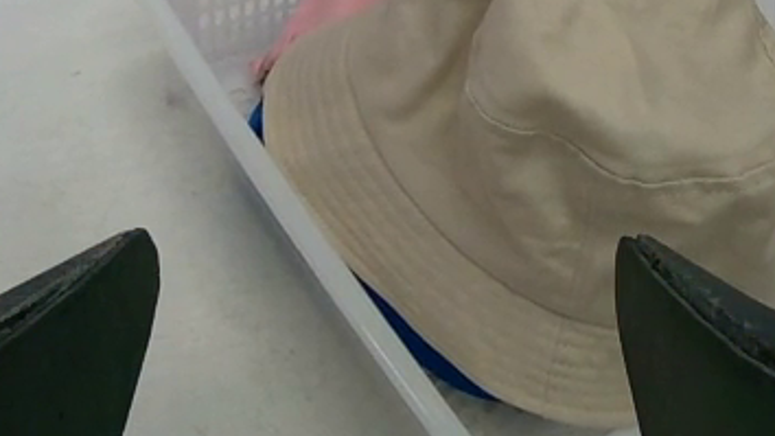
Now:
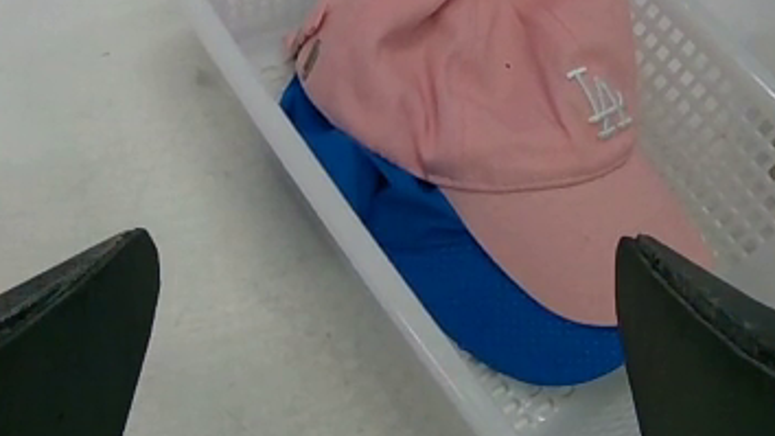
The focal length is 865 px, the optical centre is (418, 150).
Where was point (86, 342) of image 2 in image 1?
on the gripper
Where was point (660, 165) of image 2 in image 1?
hidden
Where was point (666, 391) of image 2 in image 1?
on the gripper
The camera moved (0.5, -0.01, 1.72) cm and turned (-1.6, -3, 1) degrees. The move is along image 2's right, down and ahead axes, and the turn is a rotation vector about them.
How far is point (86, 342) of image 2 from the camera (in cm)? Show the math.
Same point in image 1: it moves with the camera, so can't triangulate
Depth by eye: about 11.7 cm
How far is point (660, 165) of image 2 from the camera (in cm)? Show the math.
Same point in image 1: hidden, so can't triangulate
Depth by eye: about 51.8 cm
